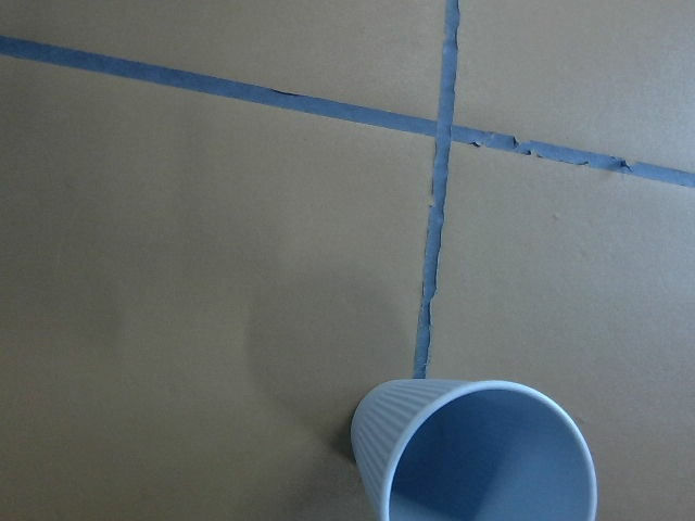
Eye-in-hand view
From the camera, how far is the spot at (538, 36)?
a: 18.0 cm
b: 5.5 cm
c: 9.9 cm
d: 32.5 cm
Answer: d
Verify: the spot at (188, 452) has smaller depth from the camera than the spot at (668, 391).
a: No
b: Yes
Answer: b
Does the spot at (283, 242) fall at a range of less than 37 cm from the camera?
a: No
b: Yes
Answer: b
Would you say the spot at (247, 210) lies more than 50 cm from where the camera is?
a: No
b: Yes
Answer: a
Estimate how far from the lens the spot at (577, 282) is.
a: 31.6 cm
b: 20.7 cm
Answer: a
Give the depth of the spot at (256, 52) relative to the camera.
a: 52.5 cm
b: 28.4 cm
Answer: b
